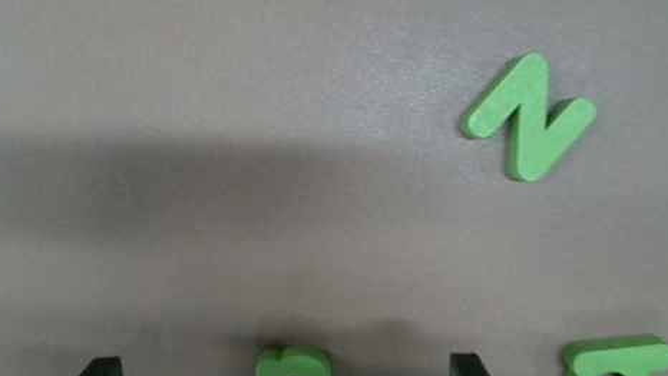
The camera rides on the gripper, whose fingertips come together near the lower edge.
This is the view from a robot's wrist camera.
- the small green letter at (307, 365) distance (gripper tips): 0.01 m
